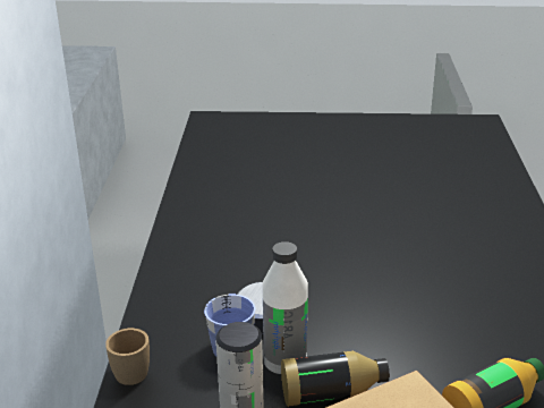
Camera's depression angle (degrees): 30
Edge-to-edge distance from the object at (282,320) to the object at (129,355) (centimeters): 14.8
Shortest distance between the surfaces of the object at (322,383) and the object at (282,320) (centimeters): 1.7
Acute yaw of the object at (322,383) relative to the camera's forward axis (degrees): 82
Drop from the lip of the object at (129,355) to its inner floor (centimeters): 5.1
